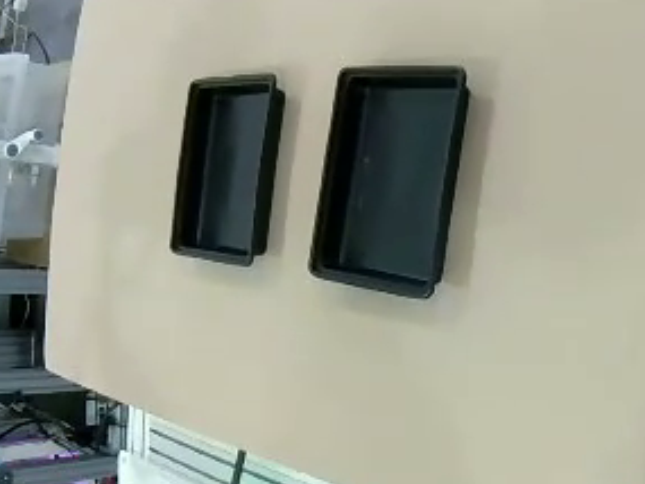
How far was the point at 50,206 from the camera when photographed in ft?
7.48

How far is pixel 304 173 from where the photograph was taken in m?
0.79

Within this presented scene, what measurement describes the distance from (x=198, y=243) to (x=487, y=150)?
1.253 feet

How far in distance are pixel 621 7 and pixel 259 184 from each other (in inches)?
15.17

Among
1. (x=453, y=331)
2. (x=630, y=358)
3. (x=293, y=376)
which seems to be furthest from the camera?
(x=293, y=376)

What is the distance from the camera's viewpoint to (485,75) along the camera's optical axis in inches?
25.59

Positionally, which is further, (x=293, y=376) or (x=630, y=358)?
(x=293, y=376)

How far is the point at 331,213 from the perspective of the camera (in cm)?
73.2

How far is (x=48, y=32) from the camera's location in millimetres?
3218

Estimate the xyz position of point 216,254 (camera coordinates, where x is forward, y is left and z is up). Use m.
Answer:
(0.833, 0.111, -0.012)

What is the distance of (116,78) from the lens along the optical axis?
1058 millimetres

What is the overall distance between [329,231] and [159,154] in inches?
12.92

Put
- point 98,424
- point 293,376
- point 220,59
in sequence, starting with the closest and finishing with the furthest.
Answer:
point 293,376
point 220,59
point 98,424

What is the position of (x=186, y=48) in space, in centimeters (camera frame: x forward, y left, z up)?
(94.8, 16.7, 23.1)

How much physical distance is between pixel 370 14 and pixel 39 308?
2.25m

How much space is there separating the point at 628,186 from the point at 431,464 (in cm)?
28.7

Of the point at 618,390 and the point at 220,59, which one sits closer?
the point at 618,390

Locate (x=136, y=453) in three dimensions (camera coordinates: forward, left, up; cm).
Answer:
(122.2, 29.9, -32.3)

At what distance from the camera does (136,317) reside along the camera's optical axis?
0.98 m

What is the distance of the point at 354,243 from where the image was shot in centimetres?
73.5

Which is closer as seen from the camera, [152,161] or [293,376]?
[293,376]

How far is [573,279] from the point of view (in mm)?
582

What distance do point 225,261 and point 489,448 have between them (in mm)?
338
